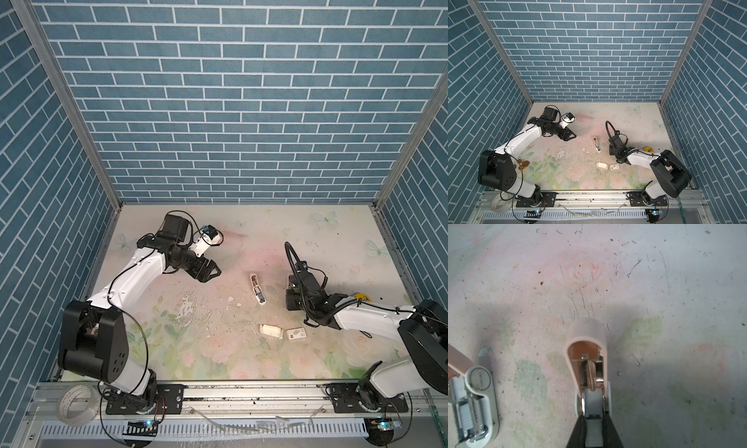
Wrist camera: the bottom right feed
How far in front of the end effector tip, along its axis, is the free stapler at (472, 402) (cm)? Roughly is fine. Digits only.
2
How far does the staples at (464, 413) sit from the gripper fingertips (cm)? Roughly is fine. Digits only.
11
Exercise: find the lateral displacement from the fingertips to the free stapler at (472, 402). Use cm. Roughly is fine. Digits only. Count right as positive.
-10
